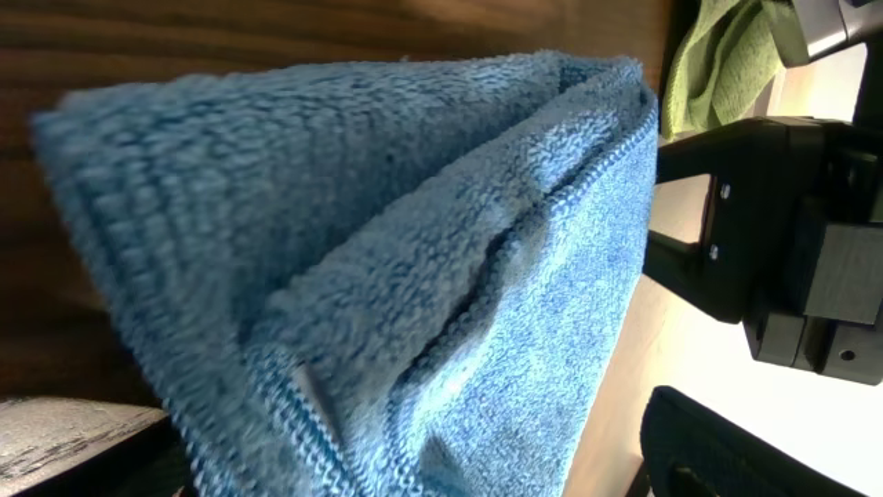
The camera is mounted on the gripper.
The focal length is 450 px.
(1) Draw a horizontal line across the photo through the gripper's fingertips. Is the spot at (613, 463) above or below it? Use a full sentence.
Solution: The spot at (613, 463) appears below the gripper's fingertips in the photo.
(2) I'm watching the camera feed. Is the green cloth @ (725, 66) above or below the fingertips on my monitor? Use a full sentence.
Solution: In the image, the green cloth @ (725, 66) is above the fingertips.
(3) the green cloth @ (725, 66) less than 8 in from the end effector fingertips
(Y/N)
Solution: N
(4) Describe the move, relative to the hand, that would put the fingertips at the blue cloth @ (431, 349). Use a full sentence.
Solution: From the current fingertip position, the blue cloth @ (431, 349) is reached by moving 0.1 in to the left, 0.7 in up and 0.1 in back.
